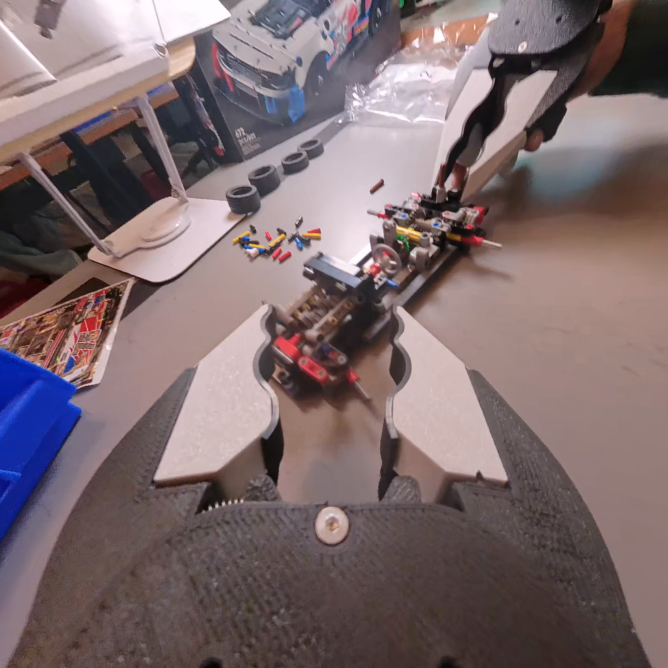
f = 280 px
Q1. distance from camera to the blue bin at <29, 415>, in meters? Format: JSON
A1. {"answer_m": 0.188}

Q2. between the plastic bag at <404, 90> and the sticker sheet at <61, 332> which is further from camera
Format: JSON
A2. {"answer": "plastic bag"}

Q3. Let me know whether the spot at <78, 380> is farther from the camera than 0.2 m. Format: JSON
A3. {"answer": true}

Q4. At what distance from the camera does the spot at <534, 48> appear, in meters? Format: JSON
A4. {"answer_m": 0.212}

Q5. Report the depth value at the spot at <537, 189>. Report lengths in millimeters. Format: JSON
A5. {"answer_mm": 277}

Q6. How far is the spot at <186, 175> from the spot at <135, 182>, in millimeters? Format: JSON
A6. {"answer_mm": 1256}

